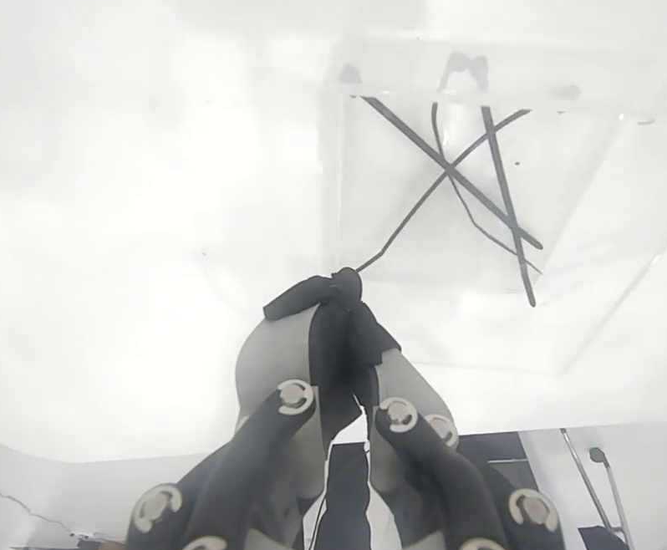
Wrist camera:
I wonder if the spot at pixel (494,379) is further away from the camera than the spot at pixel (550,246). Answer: yes
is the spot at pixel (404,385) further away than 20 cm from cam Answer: no
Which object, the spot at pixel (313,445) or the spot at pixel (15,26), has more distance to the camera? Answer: the spot at pixel (15,26)
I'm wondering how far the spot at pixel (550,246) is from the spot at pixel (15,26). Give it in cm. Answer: approx. 19.2 cm
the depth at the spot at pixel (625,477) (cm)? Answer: approx. 177.3 cm
